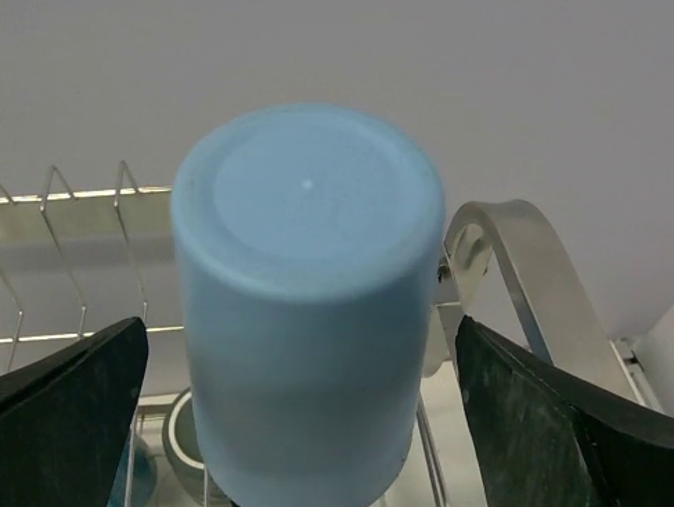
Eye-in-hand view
Point (486, 438): less than 0.28 m from camera? Write 1 for yes and 0 for no.
Answer: 1
From this vantage point, how far off is point (428, 398)? (in meters) Round it.
Answer: Roughly 0.59 m.
What distance is there between point (289, 155) and point (573, 226)? (in meters) Round it.
Answer: That's roughly 0.40 m.
Need depth of point (464, 216) from the camera. (in meters) Round it.
Answer: Maybe 0.22 m.
Give the 3D distance separating point (428, 398) and point (464, 216). (in meters) Round it.
Answer: About 0.42 m.
Find the distance between point (529, 392) and point (486, 438). (in meters) Round it.
Answer: I'd say 0.03 m.
How far is point (573, 226) from me, looking through this camera? (in meters) Round it.
Answer: 0.46 m from the camera.
